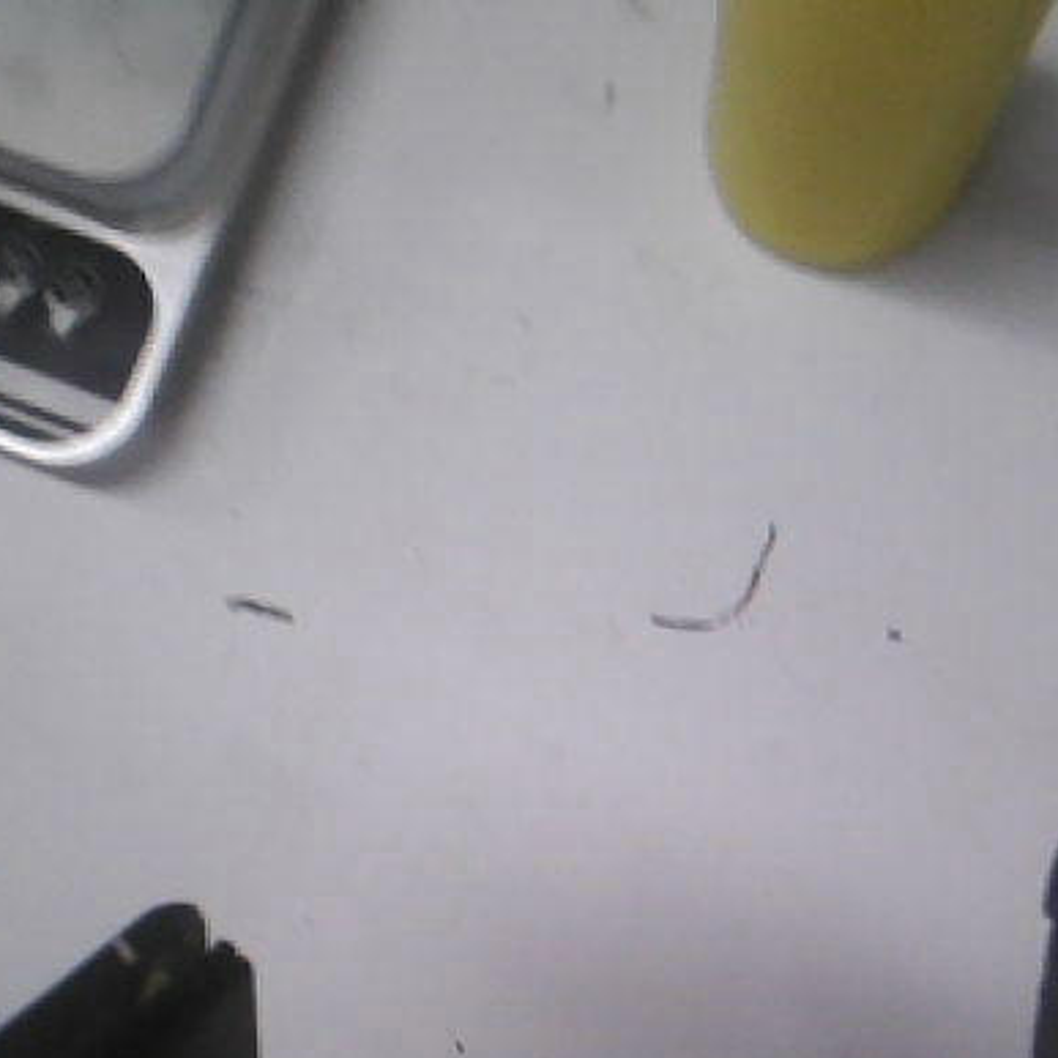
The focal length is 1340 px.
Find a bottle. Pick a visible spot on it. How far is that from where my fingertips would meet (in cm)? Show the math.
Where the fingertips would meet: pixel (646, 993), depth ≈ 11.7 cm
Bottle: pixel (854, 107), depth ≈ 25.6 cm
Forward = object depth − fingertip depth = 25.6 − 11.7 = 13.9 cm
Right of the fingertips ≈ 4.3 cm
Down from the fingertips ≈ -12.9 cm
Distance = √(forward² + right² + down²) = √(13.9² + 4.3² + (-12.9)²) = 19.4 cm
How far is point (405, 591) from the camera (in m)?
0.32
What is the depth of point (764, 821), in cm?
30.7
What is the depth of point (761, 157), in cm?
29.1
